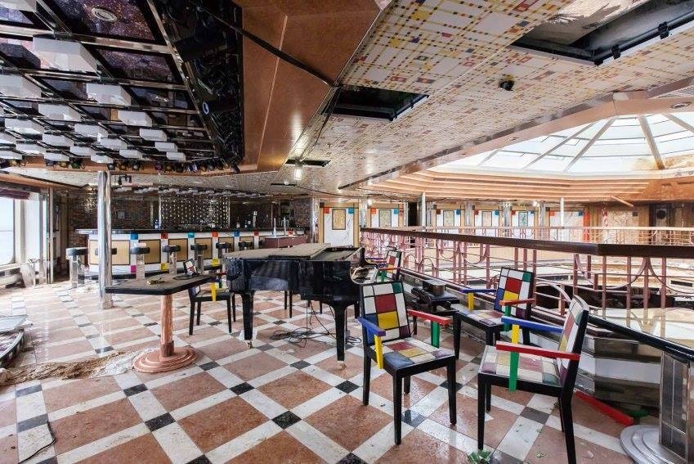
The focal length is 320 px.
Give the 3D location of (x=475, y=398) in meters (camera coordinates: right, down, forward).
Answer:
(1.02, 1.32, 2.55)

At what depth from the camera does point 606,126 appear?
985 centimetres

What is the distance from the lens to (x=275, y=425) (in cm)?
225

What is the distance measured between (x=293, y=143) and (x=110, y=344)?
3.32 meters

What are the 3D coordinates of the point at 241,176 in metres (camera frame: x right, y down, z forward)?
(-2.31, -1.22, 7.03)

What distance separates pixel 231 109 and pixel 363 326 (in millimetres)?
2093

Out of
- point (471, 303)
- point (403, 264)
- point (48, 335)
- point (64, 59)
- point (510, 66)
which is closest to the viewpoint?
point (64, 59)

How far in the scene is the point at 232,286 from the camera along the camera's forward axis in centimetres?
344

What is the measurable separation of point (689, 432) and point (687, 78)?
8.73ft

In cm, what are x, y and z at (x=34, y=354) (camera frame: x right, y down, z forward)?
(-345, 136, 355)

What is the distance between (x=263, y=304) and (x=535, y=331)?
4235 mm

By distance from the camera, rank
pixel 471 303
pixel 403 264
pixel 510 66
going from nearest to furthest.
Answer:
1. pixel 510 66
2. pixel 471 303
3. pixel 403 264

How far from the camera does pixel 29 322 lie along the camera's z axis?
4.59 meters

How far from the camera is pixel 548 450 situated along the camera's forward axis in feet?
6.41

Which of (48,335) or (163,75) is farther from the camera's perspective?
(48,335)

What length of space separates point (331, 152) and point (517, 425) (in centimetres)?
443

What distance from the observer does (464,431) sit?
2.15m

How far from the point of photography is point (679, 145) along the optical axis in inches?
393

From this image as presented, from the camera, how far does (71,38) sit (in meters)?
1.97

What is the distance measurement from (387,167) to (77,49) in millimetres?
5467

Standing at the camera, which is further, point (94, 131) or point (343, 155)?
point (343, 155)

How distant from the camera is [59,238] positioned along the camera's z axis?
9.10 m

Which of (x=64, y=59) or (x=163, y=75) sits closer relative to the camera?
(x=64, y=59)
